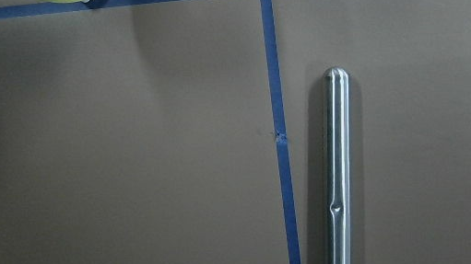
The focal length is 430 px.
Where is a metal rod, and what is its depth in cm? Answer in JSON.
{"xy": [338, 226], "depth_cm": 35.8}
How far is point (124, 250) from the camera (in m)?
0.37
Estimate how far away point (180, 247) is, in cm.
37.2
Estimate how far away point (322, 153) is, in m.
0.38
